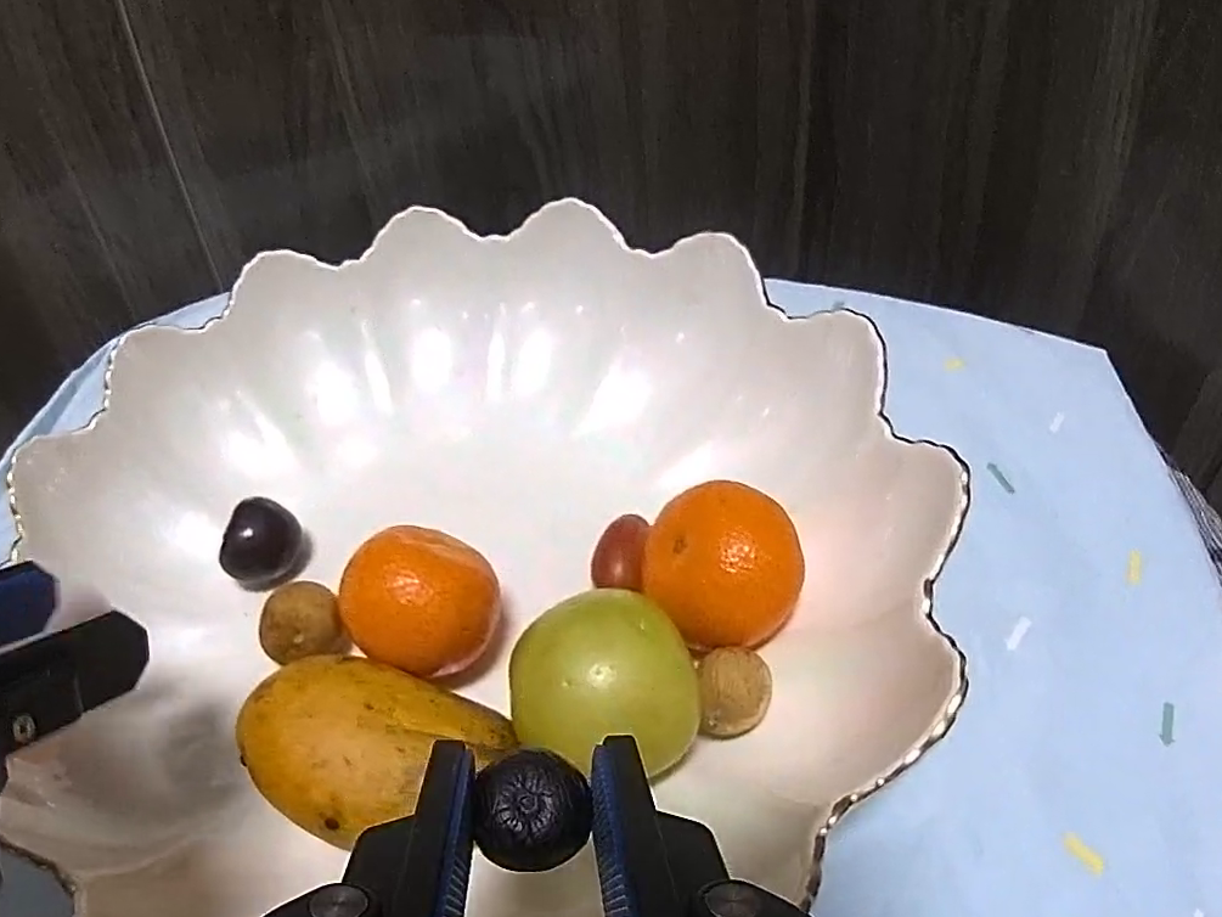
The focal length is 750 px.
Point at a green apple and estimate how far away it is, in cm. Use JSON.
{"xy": [603, 668], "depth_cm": 16.4}
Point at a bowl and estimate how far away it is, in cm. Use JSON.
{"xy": [529, 387], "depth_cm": 27.8}
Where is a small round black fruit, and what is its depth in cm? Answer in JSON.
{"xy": [529, 799], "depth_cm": 11.3}
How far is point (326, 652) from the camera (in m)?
0.208
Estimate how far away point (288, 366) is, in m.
0.276
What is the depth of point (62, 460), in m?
0.221
